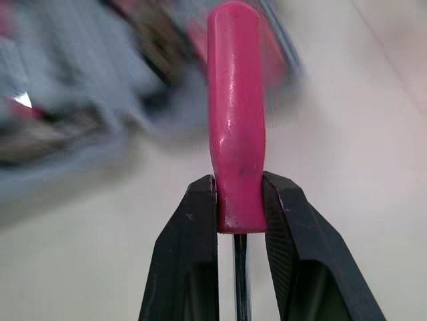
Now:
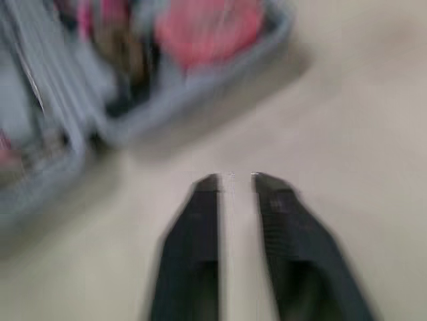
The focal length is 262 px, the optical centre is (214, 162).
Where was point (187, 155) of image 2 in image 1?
[126, 179]
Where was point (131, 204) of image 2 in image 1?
[72, 220]
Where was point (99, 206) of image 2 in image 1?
[38, 221]
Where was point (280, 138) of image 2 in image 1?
[204, 171]
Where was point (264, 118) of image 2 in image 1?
[193, 153]
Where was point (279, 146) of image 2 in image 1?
hidden
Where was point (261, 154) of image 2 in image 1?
[188, 183]
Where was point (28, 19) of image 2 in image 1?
out of view
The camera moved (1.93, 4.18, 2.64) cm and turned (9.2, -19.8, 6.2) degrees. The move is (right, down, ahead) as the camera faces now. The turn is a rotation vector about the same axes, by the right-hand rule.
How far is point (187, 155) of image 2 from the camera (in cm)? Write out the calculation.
Same point in image 1: (126, 179)
Lens distortion: small
Without the rotation = (126, 179) rotated by (-9.2, 19.8, -6.2) degrees = (223, 225)
Parallax in y = 225 - 155 = 70 px
Pixels from centre = 225 - 162 = 63 px
Depth = (focal length * move down - pixels from centre * move ahead) / parallax = (262 * 4.18 - 63 * 2.64) / 70 = (1095.16 - 166.32) / 70 = 928.84 / 70 = 13.3 cm
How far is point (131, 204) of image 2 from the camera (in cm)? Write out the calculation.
Same point in image 1: (72, 220)
Lens distortion: small
Without the rotation = (72, 220) rotated by (-9.2, 19.8, -6.2) degrees = (179, 267)
Parallax in y = 267 - 204 = 63 px
Pixels from centre = 267 - 162 = 105 px
Depth = (focal length * move down - pixels from centre * move ahead) / parallax = (262 * 4.18 - 105 * 2.64) / 63 = (1095.16 - 277.2) / 63 = 817.96 / 63 = 13.0 cm
